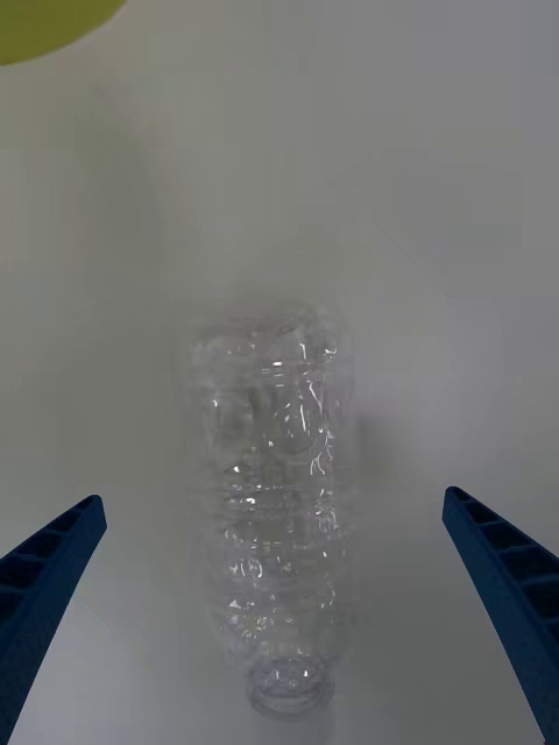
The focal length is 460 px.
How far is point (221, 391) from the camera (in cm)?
19.5
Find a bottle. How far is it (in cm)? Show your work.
Pixel: (276, 417)
Edges: (269, 312), (292, 717)
Apparent size = √((292 - 269)² + (717 - 312)²) = 406 px
Real size ≈ 17.7 cm
Depth = focal length × real size / apparent size = 460 × 17.7 / 406 = 20.1 cm
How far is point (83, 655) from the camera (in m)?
0.203
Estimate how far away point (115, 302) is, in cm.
19.5
